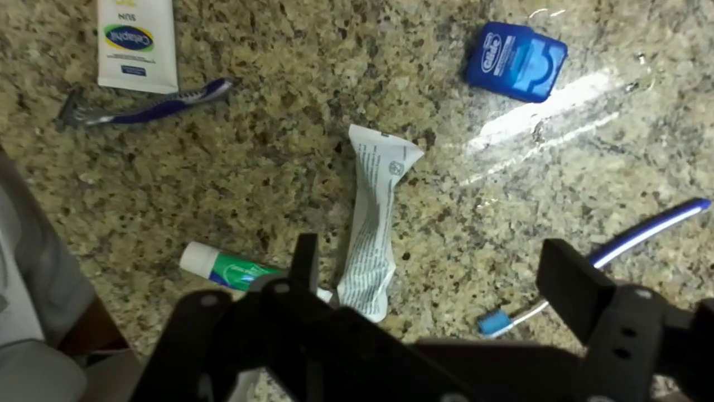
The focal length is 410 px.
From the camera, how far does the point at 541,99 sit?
0.890ft

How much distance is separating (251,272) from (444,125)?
181mm

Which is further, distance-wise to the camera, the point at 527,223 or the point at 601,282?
the point at 527,223

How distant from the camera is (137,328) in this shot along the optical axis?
35.9cm

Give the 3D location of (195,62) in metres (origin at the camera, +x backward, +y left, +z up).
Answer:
(-0.300, 0.118, 0.104)

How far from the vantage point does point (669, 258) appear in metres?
0.313

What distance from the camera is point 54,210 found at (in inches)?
13.39

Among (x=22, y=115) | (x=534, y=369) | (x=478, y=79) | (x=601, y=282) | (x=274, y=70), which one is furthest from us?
(x=22, y=115)

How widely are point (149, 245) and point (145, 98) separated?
0.119m

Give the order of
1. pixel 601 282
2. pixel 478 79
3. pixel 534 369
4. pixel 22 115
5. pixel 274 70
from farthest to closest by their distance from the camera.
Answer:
pixel 22 115 > pixel 274 70 > pixel 478 79 > pixel 601 282 > pixel 534 369

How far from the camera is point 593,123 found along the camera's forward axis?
292 millimetres

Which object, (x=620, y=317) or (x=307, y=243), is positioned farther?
(x=307, y=243)

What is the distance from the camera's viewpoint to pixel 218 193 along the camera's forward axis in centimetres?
32.3

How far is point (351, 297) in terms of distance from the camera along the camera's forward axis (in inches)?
12.37

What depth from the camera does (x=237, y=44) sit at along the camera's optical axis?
0.966 feet

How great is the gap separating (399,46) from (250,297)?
22.5 centimetres

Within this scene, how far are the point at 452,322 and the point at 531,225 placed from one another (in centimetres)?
10.0

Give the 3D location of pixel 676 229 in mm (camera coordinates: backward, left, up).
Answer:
(-307, -239, -20)

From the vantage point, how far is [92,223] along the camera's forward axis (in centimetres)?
34.0

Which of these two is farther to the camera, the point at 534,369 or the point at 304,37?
the point at 304,37

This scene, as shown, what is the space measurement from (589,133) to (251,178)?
0.251 metres

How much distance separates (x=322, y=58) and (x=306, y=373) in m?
0.242

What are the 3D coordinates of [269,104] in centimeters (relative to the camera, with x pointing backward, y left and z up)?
(-30.3, 6.4, 7.3)
